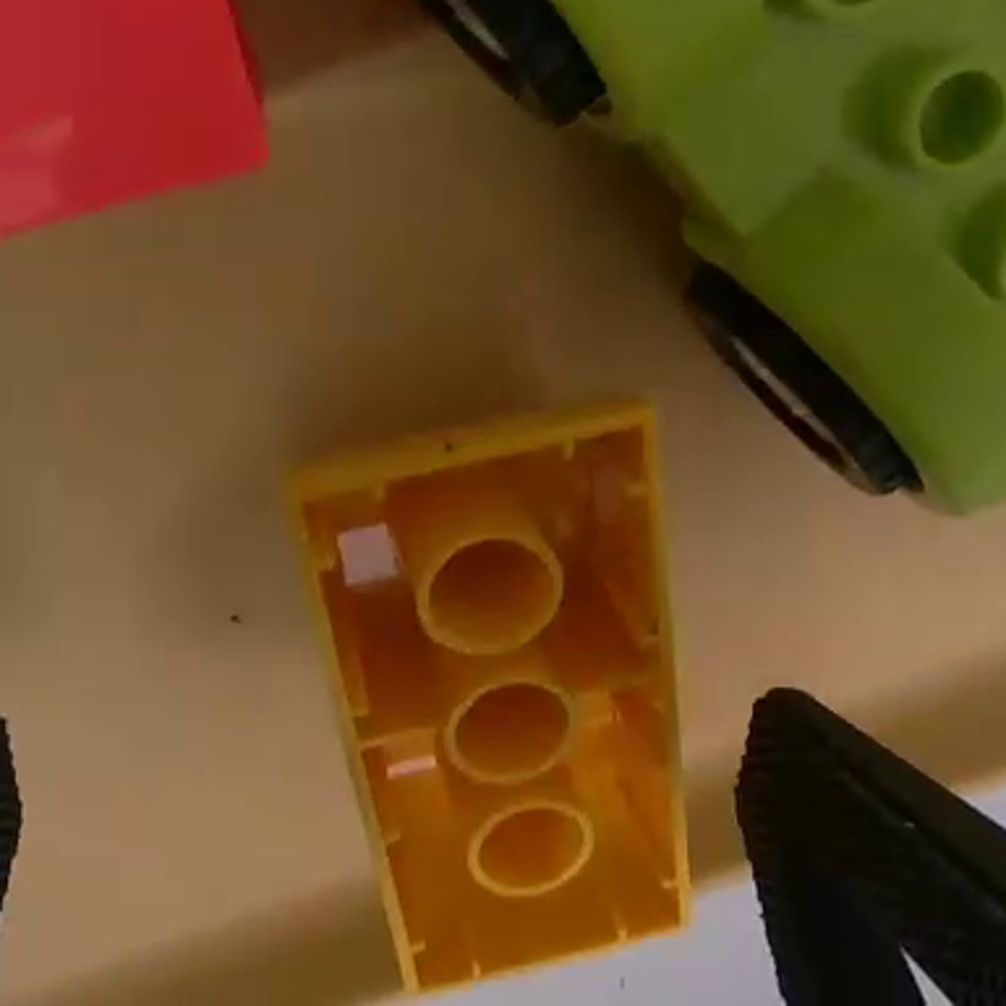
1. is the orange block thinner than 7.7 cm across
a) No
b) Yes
b
